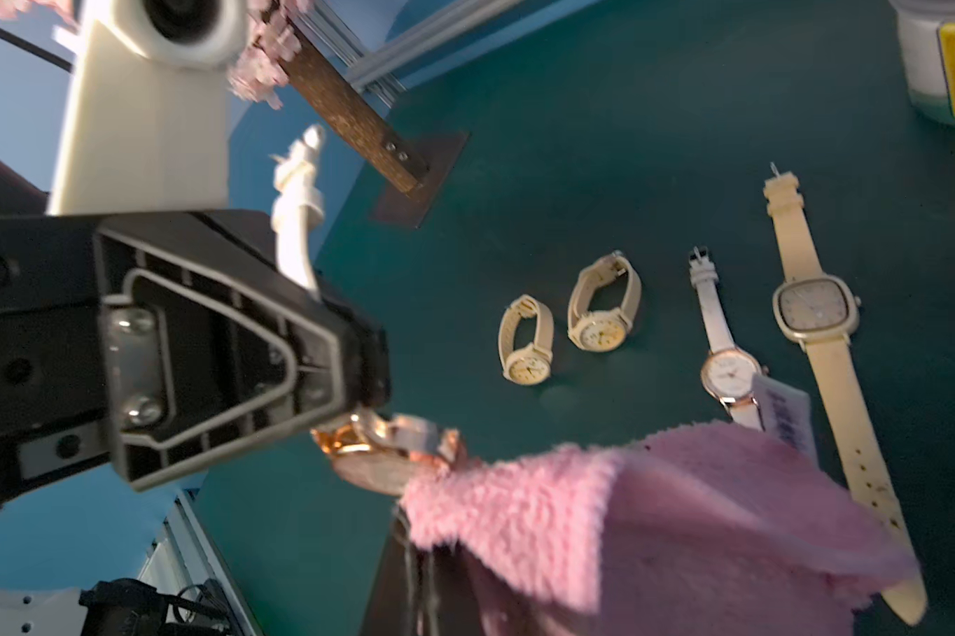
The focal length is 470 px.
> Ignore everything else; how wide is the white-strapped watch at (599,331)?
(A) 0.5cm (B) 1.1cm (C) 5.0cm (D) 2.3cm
(C) 5.0cm
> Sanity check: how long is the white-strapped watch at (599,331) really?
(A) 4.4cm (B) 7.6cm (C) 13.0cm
(B) 7.6cm
